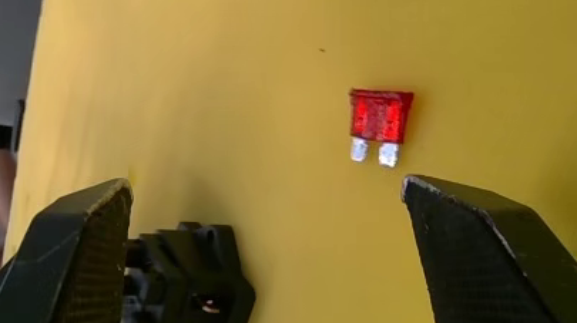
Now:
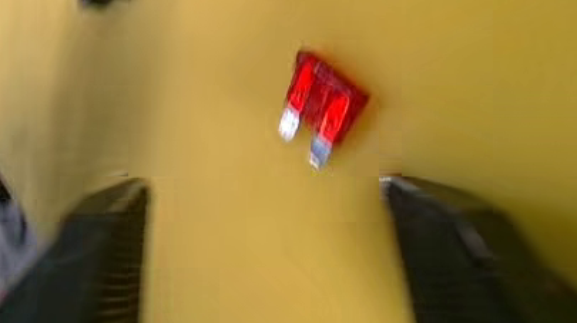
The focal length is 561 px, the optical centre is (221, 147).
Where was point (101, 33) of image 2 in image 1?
out of view
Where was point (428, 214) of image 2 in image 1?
on the gripper
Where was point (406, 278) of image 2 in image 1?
on the gripper
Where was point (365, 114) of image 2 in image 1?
moved
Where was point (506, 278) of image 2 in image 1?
on the gripper
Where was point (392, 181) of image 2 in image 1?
on the gripper
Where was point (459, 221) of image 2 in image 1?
on the gripper
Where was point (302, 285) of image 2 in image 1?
out of view
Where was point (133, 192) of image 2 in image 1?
on the gripper
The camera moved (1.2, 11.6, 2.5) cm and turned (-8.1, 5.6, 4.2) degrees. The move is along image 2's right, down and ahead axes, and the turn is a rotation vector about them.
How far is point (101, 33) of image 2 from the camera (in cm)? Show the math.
Same point in image 1: out of view, so can't triangulate
Estimated depth ≈ 21.2 cm
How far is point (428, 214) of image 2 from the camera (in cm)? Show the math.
Same point in image 1: it moves with the camera, so can't triangulate
Estimated depth ≈ 8.6 cm
